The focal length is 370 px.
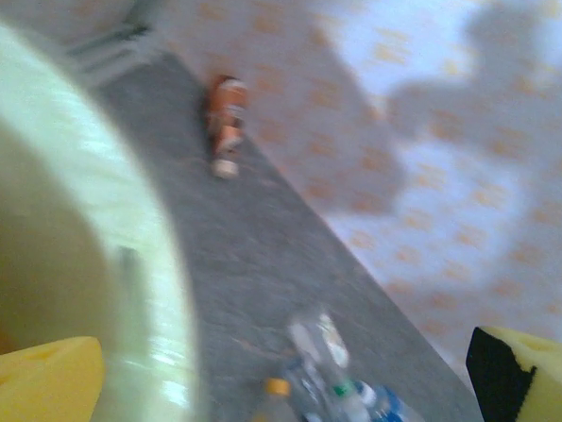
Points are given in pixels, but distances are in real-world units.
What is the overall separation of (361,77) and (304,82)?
9.1cm

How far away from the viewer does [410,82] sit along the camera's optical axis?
0.537 metres

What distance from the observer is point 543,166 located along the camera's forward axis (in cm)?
54.2

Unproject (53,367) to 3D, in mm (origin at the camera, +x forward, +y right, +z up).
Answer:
(78, -48, -33)

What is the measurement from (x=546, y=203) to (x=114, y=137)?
2.092 ft

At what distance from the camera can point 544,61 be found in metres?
0.463

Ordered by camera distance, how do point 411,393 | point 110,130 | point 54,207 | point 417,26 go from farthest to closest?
point 411,393, point 417,26, point 54,207, point 110,130

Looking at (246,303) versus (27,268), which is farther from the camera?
(246,303)

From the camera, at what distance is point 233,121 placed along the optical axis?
1.927 feet

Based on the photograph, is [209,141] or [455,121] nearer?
[455,121]

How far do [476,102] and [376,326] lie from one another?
1.505 ft

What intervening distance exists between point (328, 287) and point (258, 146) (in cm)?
29.1

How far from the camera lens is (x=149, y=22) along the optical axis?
2.019ft

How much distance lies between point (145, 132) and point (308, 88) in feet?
0.860

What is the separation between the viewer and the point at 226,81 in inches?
23.67

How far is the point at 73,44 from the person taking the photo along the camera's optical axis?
1.722 ft

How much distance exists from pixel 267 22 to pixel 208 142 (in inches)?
8.08

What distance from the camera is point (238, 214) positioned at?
1.959ft

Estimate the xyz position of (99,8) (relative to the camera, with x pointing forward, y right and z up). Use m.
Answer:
(0.523, -0.260, 0.290)

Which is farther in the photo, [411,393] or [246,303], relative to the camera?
[411,393]

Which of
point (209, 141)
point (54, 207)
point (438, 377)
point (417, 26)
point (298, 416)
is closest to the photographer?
point (54, 207)

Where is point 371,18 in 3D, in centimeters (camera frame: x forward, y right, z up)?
(50.3, 12.4, 26.3)

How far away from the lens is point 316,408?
0.569 m
